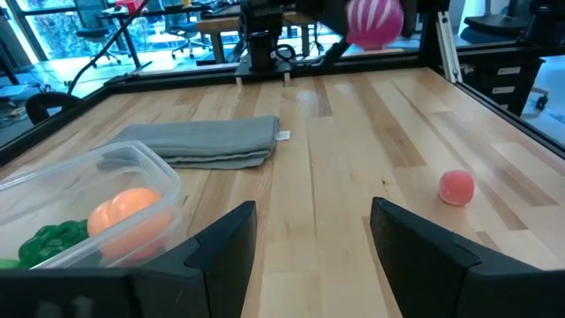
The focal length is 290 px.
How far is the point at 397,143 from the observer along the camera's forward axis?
0.375 metres

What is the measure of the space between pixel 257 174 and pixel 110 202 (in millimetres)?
169

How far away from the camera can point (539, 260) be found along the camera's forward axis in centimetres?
21.6

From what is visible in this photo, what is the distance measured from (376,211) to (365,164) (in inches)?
9.84

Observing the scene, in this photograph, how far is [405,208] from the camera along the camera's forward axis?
27.5 cm

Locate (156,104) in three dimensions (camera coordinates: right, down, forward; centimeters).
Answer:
(-26.6, -11.9, 58.9)

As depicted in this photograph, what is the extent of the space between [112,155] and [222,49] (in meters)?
1.789

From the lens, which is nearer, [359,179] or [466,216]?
[466,216]

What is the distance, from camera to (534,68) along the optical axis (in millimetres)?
606

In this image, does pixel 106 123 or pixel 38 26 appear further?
pixel 38 26

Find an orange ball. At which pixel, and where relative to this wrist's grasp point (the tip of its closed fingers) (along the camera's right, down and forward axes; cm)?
(131, 217), offset (-10.3, 1.4, 6.2)

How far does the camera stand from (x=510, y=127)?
0.384 metres

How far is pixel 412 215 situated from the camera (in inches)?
3.48

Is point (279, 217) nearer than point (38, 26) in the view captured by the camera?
Yes

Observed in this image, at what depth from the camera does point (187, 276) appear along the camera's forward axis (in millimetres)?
53

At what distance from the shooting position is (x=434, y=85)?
53.8cm

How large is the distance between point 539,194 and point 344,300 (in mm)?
226

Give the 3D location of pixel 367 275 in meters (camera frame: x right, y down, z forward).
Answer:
(0.063, 0.086, 0.218)
